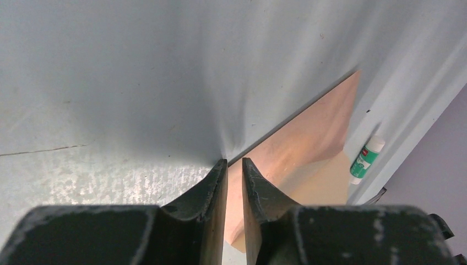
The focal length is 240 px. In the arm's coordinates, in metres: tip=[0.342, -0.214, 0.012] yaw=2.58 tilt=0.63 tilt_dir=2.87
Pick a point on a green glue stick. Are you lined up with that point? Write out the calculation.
Green glue stick: at (373, 146)
Spot straight below the gripper: (228, 158)
Gap right in the image ≈ 0.218 m
Gap up in the image ≈ -0.100 m, after correcting for the viewing angle (in raw pixels, the point is above the landing spot)
Image right, in the arm's axes = (cos(yaw), sin(yaw)) = (cos(2.58), sin(2.58)) = (-0.846, 0.533)
Image up, in the arm's axes = (-sin(yaw), cos(yaw)) = (-0.533, -0.846)
Move = gap right × image right + gap up × image up = 0.218 × (-0.846, 0.533) + (-0.100) × (-0.533, -0.846) = (-0.131, 0.201) m
Target = tip + move = (0.342, -0.214) + (-0.131, 0.201) = (0.211, -0.013) m
Length of the move = √((-0.131)² + 0.201²) = 0.240 m
Lined up (within 0.02 m)? 0.240 ≥ 0.02, so no
